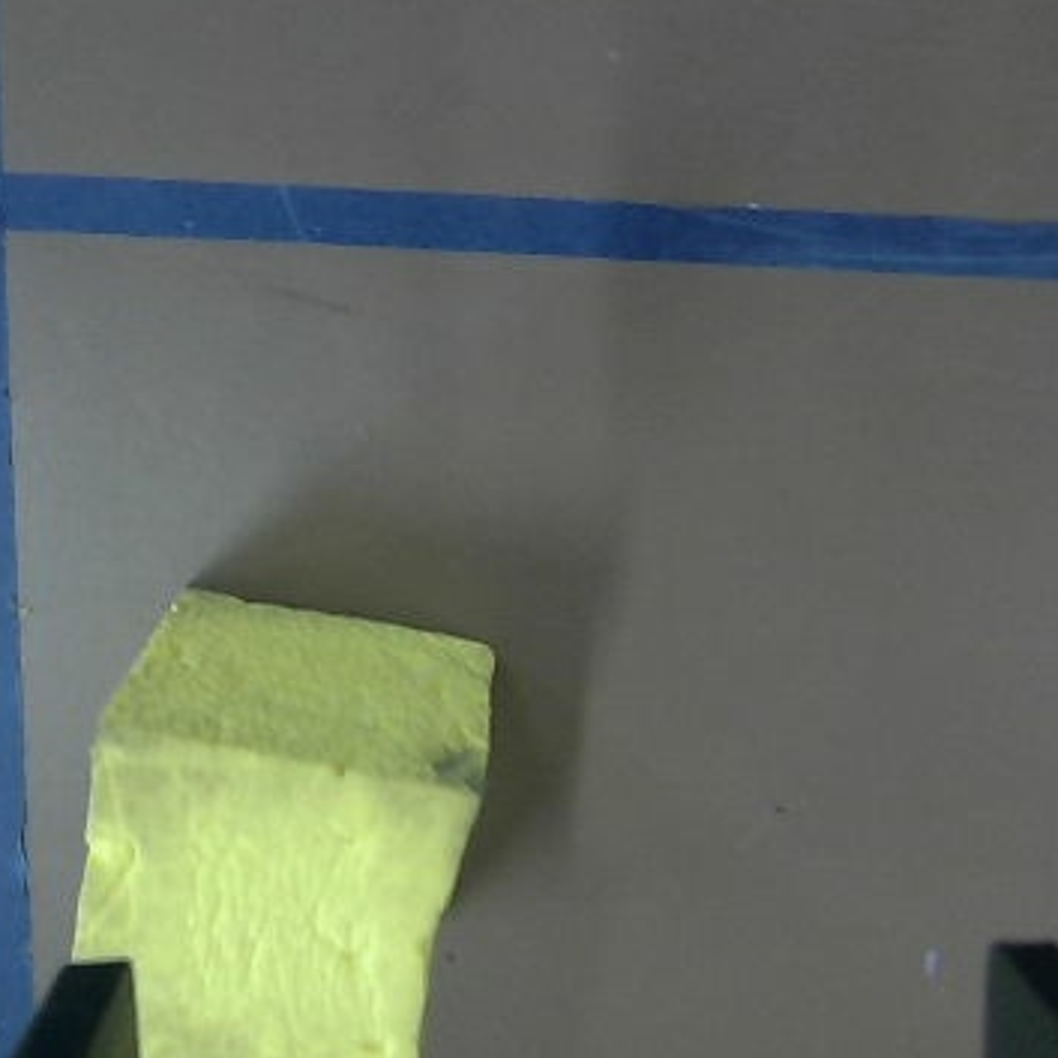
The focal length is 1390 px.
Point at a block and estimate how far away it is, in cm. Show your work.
Pixel: (292, 756)
Opposite edges: (89, 819), (451, 890)
Apparent span = sqrt((451 - 89)^2 + (890 - 819)^2) = 369 px
Physical span: about 5.5 cm
Distance from the camera = focal length * physical span / apparent span = 1390 * 5.5 / 369 = 20.7 cm
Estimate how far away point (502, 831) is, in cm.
26.9
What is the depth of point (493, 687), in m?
0.261
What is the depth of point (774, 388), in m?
0.243
